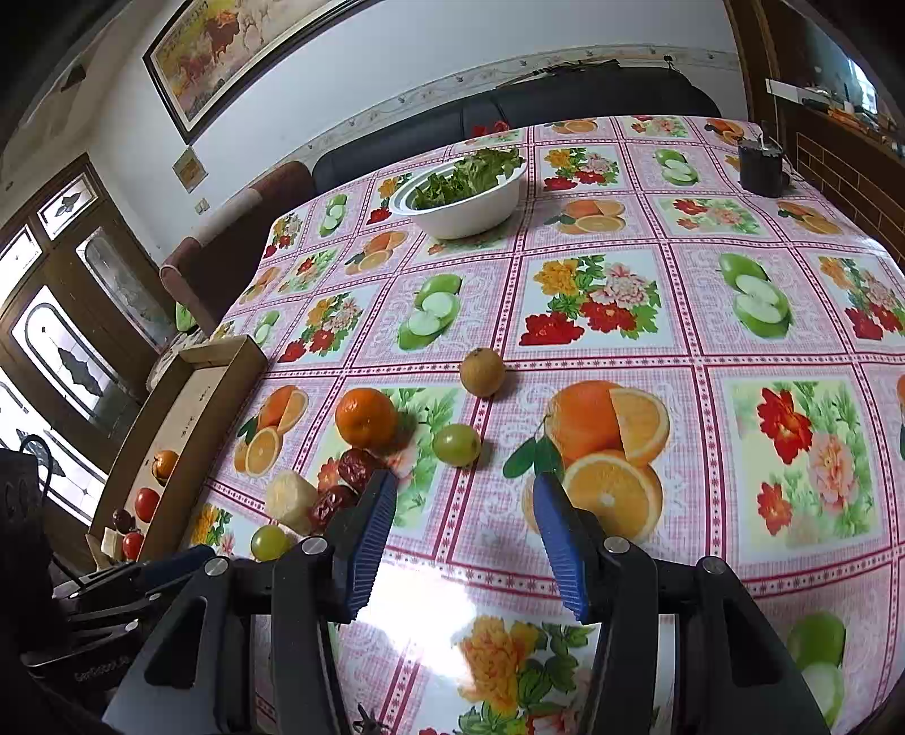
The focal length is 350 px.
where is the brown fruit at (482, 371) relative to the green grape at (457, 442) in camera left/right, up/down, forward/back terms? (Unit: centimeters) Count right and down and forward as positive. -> (+1.3, -3.6, +2.0)
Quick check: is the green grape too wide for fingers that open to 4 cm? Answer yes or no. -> no
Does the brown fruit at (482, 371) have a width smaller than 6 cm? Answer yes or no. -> yes
